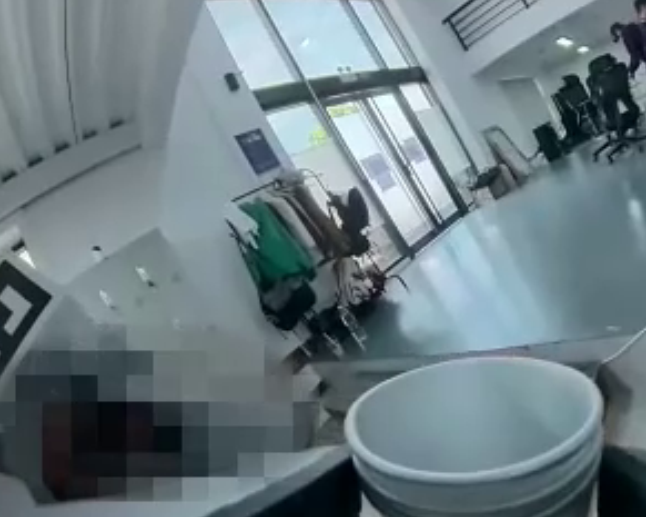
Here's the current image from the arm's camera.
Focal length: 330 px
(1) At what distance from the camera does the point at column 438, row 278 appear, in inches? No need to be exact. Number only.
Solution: 111
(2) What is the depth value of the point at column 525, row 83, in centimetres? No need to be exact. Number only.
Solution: 649
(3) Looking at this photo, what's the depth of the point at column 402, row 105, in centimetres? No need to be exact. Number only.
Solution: 504
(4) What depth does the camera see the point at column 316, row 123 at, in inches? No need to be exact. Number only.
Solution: 169
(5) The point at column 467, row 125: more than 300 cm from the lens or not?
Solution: yes
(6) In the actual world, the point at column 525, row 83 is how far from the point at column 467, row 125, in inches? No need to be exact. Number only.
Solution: 120
